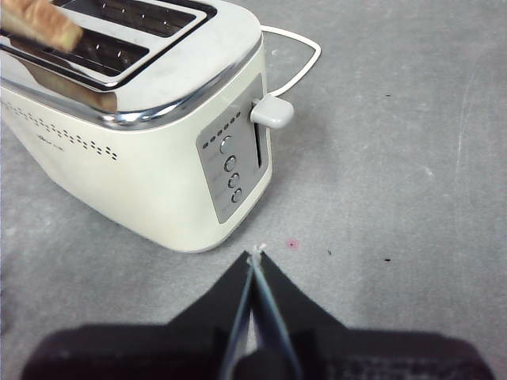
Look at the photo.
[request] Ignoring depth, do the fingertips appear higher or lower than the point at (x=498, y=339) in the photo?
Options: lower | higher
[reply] higher
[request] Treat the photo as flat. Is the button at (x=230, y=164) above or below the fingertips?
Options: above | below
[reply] above
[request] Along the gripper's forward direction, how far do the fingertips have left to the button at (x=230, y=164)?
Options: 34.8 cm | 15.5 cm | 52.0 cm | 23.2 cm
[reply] 15.5 cm
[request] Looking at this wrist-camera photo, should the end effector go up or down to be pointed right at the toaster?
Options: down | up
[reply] up
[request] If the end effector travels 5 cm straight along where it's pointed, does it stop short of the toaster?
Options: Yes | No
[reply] Yes
